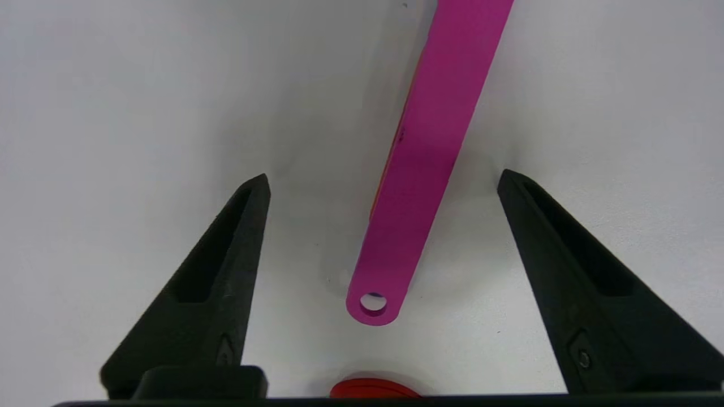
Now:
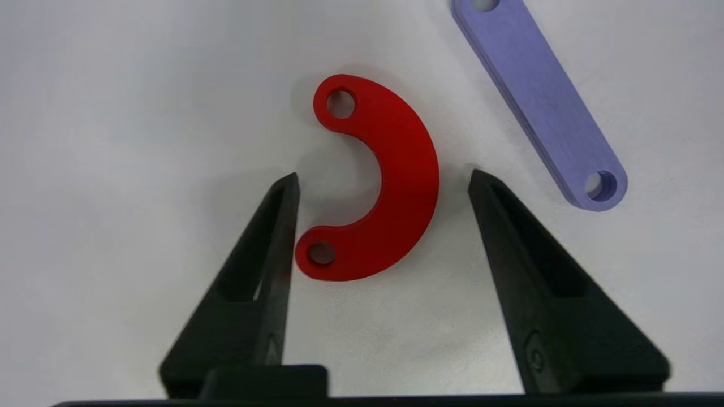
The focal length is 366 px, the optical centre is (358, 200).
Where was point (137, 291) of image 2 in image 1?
[605, 67]
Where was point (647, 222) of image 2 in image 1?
out of view
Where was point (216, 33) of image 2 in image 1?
out of view
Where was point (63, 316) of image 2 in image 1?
[502, 73]
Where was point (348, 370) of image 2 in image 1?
out of view
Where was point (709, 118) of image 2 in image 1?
out of view
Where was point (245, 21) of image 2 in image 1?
out of view
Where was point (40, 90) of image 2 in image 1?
out of view
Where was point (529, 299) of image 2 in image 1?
on the gripper
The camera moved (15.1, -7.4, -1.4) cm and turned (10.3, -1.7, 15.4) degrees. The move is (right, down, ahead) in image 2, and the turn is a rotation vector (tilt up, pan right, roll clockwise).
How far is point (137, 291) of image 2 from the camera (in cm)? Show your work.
In image 1: (605, 67)
Lens distortion: small
Corrected for the turn = (605, 67) rotated by (-10.3, 1.7, -15.4) degrees = (571, 77)
Disparity in x = 571 - 137 = 434 px
Pixels from centre = 571 - 358 = 213 px
Depth = (focal length * move right - pixels from centre * move ahead) / disparity = (366 * 15.1 - 213 * (-1.4)) / 434 = (5526.6 - (-298.2)) / 434 = 5824.8 / 434 = 13.4 cm
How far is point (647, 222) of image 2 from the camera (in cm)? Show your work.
In image 1: out of view, so can't triangulate
Estimated depth ≈ 12.0 cm
